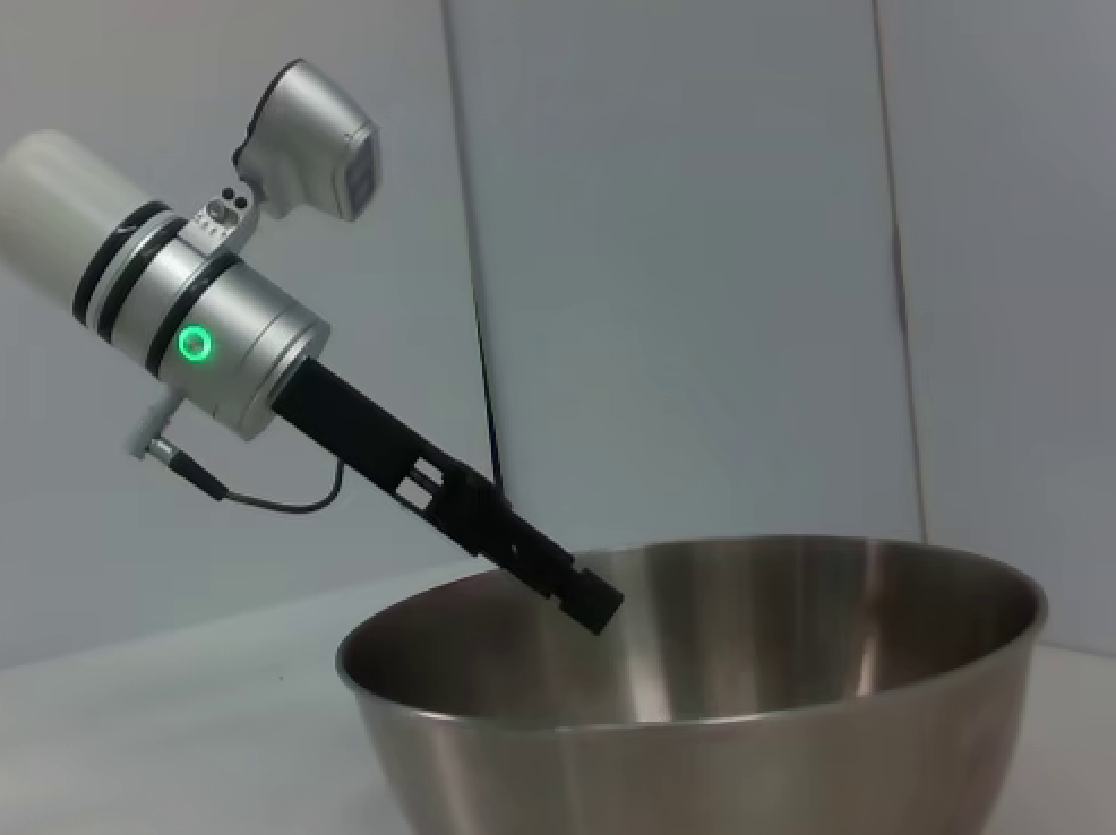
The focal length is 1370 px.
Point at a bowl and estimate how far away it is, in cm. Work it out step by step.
Pixel: (734, 818)
Edges: (385, 774), (1018, 734)
Apparent size = sqrt((1018 - 385)^2 + (774 - 734)^2) = 634 px
Real size: about 18.2 cm
Depth = focal length * real size / apparent size = 1370 * 18.2 / 634 = 39.3 cm
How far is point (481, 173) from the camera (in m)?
1.023
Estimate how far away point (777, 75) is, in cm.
75.3
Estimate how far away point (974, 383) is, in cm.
67.1
